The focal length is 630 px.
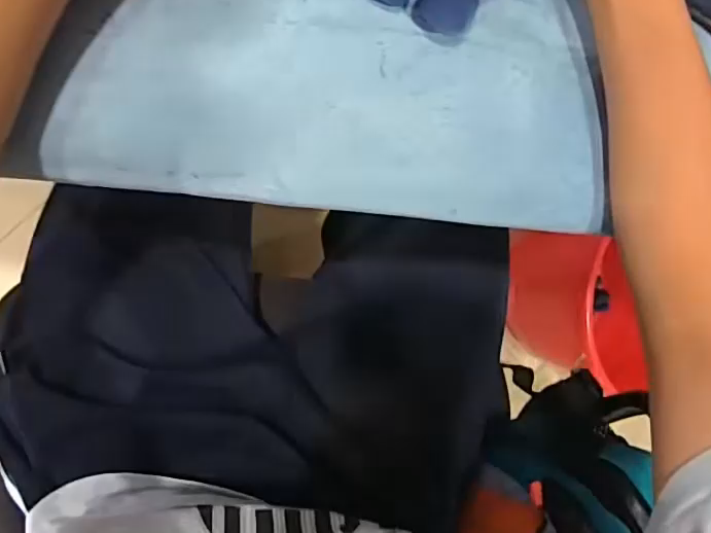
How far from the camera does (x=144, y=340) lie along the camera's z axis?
0.359 meters

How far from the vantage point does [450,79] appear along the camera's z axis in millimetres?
246

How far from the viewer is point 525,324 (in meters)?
1.123

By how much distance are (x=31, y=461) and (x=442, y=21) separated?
364mm

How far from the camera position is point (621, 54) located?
234 mm

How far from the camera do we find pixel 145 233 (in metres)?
0.378

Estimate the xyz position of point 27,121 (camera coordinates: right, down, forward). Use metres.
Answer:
(-0.113, -0.049, 0.193)

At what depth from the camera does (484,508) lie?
1.436 feet

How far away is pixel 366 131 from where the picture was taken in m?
0.242

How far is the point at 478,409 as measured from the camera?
1.519 feet

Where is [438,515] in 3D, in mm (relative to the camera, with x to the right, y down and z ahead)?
(60, 178, 424)

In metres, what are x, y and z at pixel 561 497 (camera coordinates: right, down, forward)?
(0.137, 0.155, 0.385)

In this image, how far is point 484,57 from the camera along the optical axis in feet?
0.818
